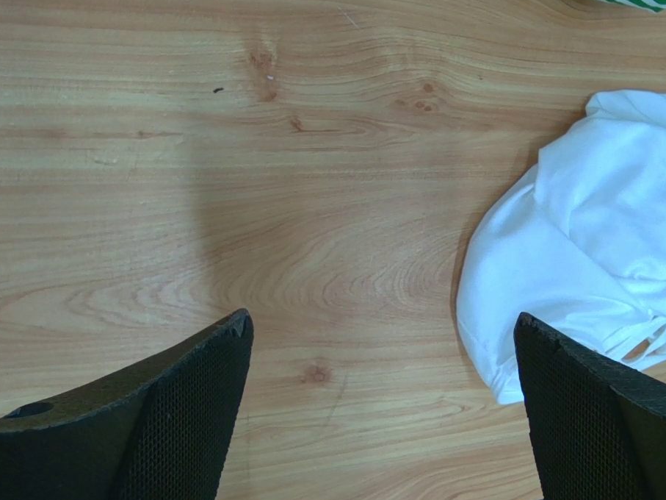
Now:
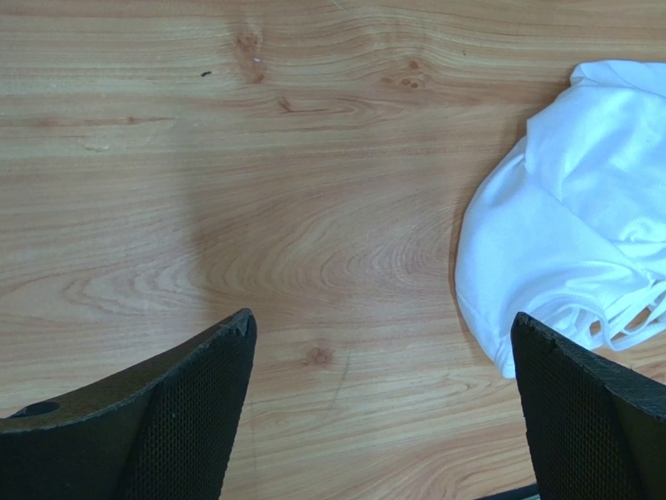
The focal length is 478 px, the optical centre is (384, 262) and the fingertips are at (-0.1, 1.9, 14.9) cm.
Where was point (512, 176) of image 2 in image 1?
[520, 205]
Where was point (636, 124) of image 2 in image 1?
[649, 160]
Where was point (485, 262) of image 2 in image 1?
[488, 290]
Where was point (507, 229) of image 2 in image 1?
[512, 259]
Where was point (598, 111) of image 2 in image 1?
[611, 145]
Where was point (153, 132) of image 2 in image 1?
[162, 147]
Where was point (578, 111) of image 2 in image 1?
[591, 144]
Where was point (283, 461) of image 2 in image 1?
[277, 474]
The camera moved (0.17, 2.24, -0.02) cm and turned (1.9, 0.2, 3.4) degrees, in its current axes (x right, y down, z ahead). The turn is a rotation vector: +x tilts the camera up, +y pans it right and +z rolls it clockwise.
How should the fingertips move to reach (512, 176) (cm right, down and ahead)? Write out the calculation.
In image 1: (520, 205)
Lens distortion: small
With the camera's turn undone = (520, 205) rotated by (-1.9, -0.2, -3.4) degrees = (515, 213)
Disparity in y = 213 − 176 = 37 px
Pixels from centre = 213 − 262 = -49 px
Depth = (focal length × move down − pixels from centre × move ahead) / disparity = (478 × 2.24 − (-49) × (-0.02)) / 37 = (1070.72 − 0.98) / 37 = 1069.74 / 37 = 28.9 cm
Right of the camera = (x − centre x) × depth / focal length = (512 − 384) × 28.9 / 478 = 7.7 cm
Down from the camera = (y − centre y) × depth / focal length = (176 − 262) × 28.9 / 478 = -5.2 cm
Offset = (right, down, depth) − fingertips = (7.7, -5.2, 28.9) − (-0.1, 1.9, 14.9) = (7.8, -7.1, 14.0) cm
Is that point where the fingertips would close? no
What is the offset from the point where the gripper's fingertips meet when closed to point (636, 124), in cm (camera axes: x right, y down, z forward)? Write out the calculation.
In image 1: (649, 160)
Lens distortion: small
With the camera's turn undone = (649, 160) rotated by (-1.9, -0.2, -3.4) degrees = (639, 161)
Disparity in y = 161 − 124 = 37 px
Pixels from centre = 161 − 262 = -101 px
Depth = (focal length × move down − pixels from centre × move ahead) / disparity = (478 × 2.24 − (-101) × (-0.02)) / 37 = (1070.72 − 2.02) / 37 = 1068.7 / 37 = 28.9 cm
Right of the camera ≈ 15.4 cm
Down from the camera ≈ -8.4 cm
Offset = (right, down, depth) − fingertips = (15.4, -8.4, 28.9) − (-0.1, 1.9, 14.9) = (15.5, -10.3, 14.0) cm
Is that point where the fingertips would close? no
